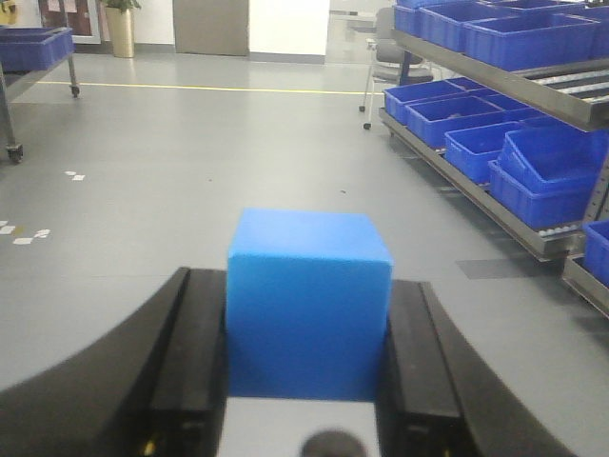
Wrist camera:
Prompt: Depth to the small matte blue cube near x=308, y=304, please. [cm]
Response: 9.5 centimeters

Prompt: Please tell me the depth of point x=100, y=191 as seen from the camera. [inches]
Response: 93.1 inches

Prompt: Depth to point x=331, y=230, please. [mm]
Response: 103 millimeters

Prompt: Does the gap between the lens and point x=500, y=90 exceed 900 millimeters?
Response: yep

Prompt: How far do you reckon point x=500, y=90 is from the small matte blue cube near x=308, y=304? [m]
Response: 2.170 meters

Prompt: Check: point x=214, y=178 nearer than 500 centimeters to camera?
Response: yep

